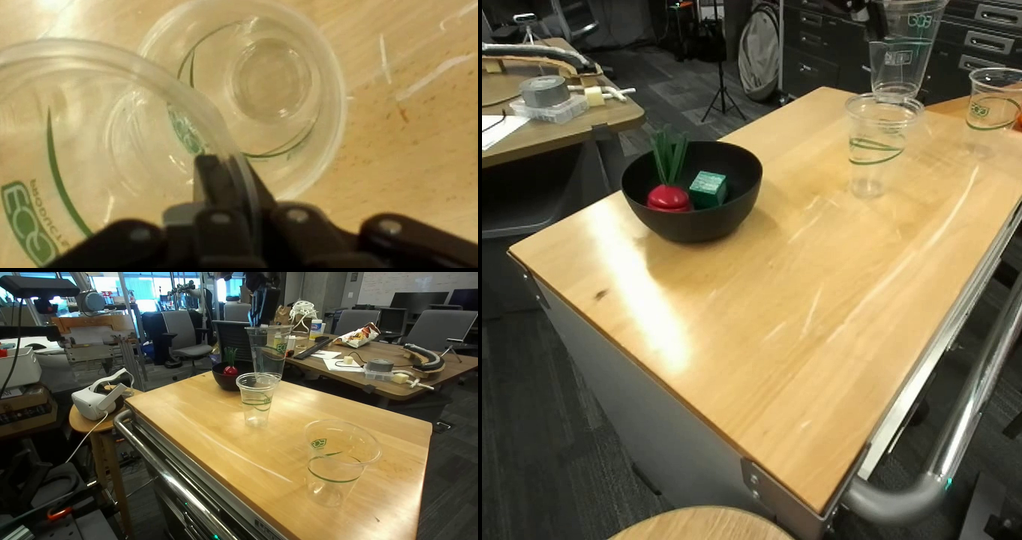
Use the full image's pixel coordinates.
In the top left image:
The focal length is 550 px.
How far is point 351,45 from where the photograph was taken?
1.092 ft

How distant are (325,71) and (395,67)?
39mm

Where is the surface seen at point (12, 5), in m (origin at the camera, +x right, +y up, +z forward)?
(-0.159, 0.091, 0.375)

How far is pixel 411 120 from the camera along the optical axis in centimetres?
33.4

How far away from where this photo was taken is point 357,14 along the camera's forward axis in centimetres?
32.9

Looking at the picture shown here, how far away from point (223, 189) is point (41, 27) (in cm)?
27.8

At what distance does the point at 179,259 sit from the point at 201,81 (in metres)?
0.234

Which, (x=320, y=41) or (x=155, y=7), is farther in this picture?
(x=155, y=7)

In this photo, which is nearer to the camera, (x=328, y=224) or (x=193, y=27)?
(x=328, y=224)

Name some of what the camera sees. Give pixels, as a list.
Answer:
- clear cup [23, 156]

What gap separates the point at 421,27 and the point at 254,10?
0.298 feet

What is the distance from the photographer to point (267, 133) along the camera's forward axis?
334 millimetres

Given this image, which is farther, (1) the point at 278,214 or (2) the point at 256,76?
(2) the point at 256,76

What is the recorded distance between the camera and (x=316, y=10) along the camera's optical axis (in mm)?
333

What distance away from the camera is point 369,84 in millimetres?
335

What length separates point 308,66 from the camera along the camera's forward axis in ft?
1.077

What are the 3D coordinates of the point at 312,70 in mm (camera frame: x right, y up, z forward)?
(40, 36, 327)

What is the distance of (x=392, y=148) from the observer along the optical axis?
339mm
